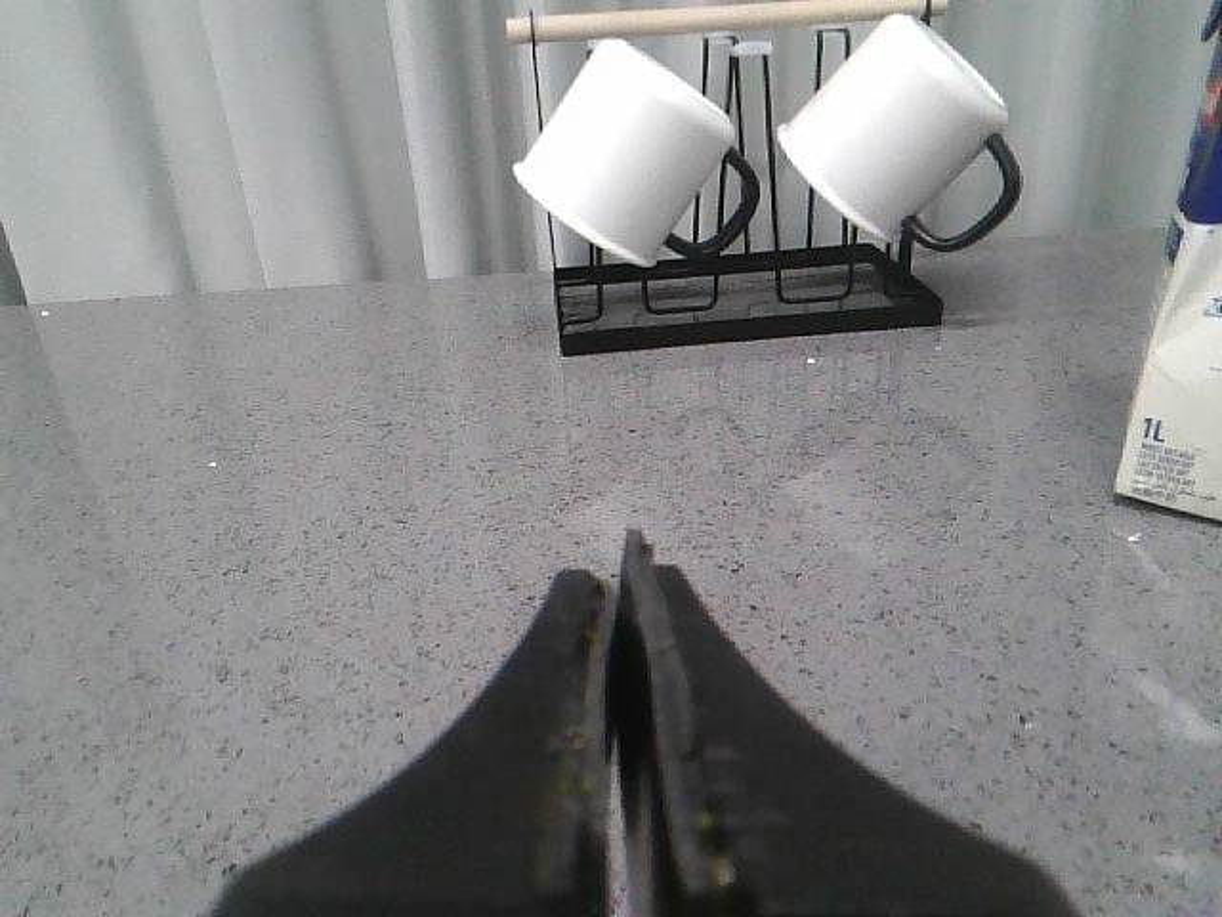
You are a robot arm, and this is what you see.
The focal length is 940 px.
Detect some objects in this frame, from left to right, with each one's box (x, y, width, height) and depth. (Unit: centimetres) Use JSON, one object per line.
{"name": "white mug", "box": [514, 40, 244, 227], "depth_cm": 47.1}
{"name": "black dish rack", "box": [548, 27, 395, 328], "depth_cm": 60.8}
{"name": "white mug", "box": [777, 13, 245, 237], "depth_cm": 48.0}

